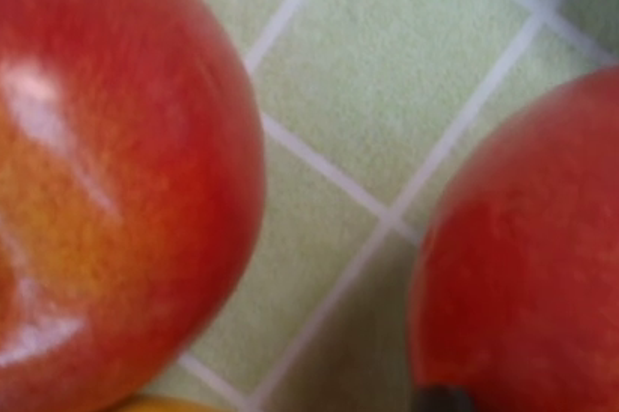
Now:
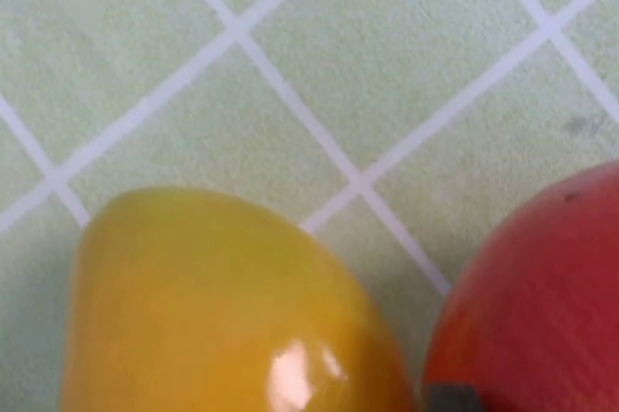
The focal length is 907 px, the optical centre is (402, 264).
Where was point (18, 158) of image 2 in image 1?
out of view
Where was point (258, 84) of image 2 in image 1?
out of view
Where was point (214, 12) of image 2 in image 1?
out of view
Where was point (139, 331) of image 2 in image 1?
out of view
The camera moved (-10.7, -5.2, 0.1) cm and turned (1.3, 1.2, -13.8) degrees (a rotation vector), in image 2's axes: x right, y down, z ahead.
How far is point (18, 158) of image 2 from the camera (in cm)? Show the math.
Match in image 1: out of view, so can't triangulate
Estimated depth: about 19.1 cm
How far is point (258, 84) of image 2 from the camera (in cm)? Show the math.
Match in image 1: out of view, so can't triangulate
Estimated depth: about 18.4 cm
